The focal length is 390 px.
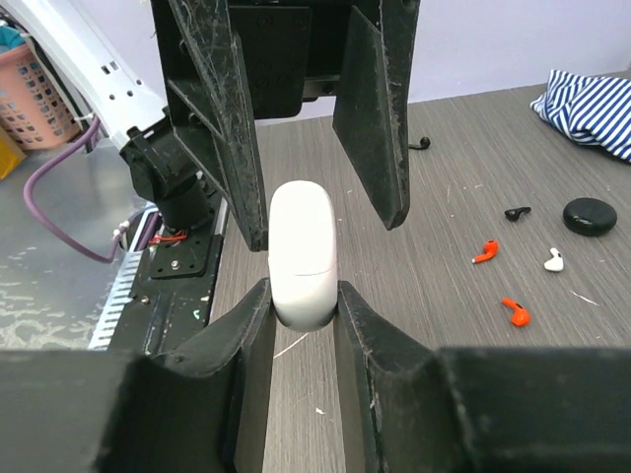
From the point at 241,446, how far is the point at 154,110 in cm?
40.9

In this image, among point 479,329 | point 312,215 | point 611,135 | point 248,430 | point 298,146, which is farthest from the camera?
point 298,146

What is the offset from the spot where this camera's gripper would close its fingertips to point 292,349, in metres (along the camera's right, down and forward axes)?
(-0.015, 0.087, 0.226)

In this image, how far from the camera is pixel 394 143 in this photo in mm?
136

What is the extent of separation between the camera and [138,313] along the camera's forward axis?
1.407 feet

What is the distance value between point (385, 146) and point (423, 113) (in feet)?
1.82

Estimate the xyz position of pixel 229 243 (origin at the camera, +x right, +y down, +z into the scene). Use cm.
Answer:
(-10.3, 0.4, 49.4)

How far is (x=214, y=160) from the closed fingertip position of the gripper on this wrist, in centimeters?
6.3

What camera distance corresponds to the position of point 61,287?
479 millimetres

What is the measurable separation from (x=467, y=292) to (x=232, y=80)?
0.34 m

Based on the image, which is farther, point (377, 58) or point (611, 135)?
point (611, 135)

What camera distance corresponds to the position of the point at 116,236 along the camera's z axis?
0.52 metres

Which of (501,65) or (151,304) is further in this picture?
(501,65)

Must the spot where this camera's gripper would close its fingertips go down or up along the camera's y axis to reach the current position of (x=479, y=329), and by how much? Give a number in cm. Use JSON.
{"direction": "down", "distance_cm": 6.5}

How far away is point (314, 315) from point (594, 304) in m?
0.36

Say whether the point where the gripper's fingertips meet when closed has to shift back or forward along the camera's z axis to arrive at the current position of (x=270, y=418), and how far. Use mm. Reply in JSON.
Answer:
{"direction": "forward", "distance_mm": 183}

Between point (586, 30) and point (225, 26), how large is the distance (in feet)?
2.55

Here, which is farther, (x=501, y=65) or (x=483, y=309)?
(x=501, y=65)

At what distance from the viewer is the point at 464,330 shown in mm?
361

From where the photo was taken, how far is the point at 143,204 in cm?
58.0

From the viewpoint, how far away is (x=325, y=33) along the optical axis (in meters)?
0.16

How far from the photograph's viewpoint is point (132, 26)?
0.63 meters

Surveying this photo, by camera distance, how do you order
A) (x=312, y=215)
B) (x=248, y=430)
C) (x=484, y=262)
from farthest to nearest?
(x=484, y=262) > (x=312, y=215) > (x=248, y=430)

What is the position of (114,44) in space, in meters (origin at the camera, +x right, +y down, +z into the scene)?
(-0.330, -0.331, 0.648)

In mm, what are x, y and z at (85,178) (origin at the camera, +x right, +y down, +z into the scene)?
(-387, -107, 662)

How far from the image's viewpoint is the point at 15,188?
0.67 metres
